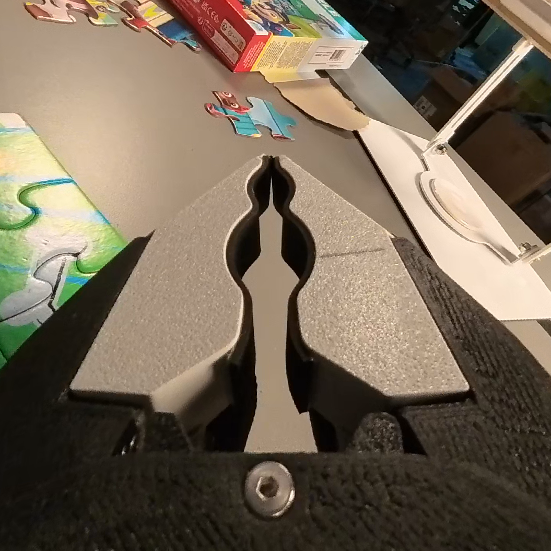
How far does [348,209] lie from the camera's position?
10.4 centimetres

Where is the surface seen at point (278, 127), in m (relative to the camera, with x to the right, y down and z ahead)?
(0.003, -0.117, 0.312)

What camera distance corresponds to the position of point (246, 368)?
0.18m

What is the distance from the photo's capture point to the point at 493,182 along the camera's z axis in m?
2.56

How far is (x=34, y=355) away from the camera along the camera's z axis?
74 mm

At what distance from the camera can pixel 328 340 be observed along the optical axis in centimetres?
7.6

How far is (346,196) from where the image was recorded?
311 mm

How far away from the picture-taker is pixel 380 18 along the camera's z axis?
3.79 meters

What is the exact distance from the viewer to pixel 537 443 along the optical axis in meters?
0.06

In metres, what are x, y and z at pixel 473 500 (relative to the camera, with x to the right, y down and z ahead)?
(0.023, 0.025, 0.055)

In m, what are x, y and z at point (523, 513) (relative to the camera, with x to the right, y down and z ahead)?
(0.028, 0.026, 0.054)

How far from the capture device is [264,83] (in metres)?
0.34
